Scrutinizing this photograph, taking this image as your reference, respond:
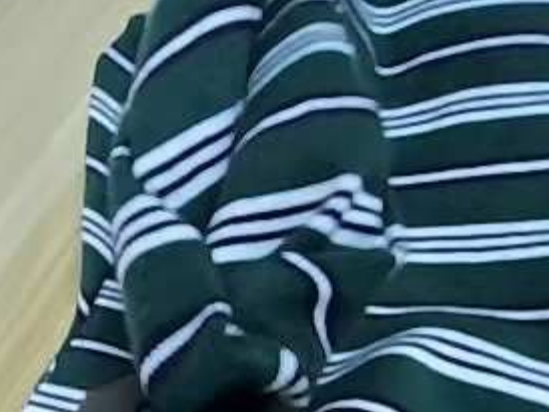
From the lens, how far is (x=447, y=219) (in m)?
0.178

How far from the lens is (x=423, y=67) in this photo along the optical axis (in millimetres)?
209

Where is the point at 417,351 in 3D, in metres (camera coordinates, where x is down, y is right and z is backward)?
(0.035, 0.034, -0.151)

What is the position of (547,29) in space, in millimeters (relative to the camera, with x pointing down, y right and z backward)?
(-47, 74, -200)

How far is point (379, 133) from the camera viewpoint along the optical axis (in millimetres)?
150

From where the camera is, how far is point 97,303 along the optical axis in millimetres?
173

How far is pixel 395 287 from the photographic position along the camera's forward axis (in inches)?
6.27

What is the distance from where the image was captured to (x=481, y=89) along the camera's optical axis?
195 millimetres

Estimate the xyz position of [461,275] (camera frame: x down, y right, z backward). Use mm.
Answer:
(19, 47, -166)

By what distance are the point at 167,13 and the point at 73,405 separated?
3.72 inches

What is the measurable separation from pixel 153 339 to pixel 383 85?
0.140 meters

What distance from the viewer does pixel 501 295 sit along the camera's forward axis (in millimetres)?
156

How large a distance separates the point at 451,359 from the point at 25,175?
0.190m

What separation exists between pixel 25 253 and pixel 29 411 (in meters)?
0.088

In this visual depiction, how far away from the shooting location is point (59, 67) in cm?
30.2

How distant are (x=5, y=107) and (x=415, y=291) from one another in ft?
0.722

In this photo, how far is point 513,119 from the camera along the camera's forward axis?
0.188 m
